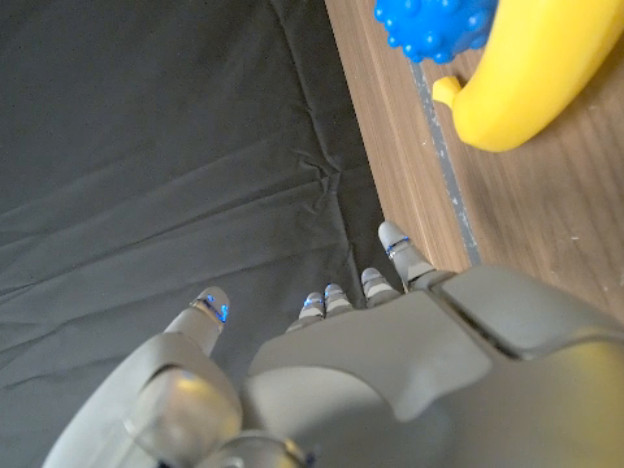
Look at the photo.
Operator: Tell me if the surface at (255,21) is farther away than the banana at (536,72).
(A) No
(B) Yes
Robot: (B)
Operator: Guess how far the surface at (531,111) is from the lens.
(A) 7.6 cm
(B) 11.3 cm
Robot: (B)
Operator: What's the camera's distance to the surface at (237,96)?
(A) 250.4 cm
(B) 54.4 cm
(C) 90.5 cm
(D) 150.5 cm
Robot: (B)
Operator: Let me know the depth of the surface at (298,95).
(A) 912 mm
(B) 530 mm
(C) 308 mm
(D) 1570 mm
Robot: (B)
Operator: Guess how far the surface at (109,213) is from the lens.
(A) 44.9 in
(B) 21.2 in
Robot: (B)
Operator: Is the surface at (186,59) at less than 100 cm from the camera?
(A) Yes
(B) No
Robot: (A)
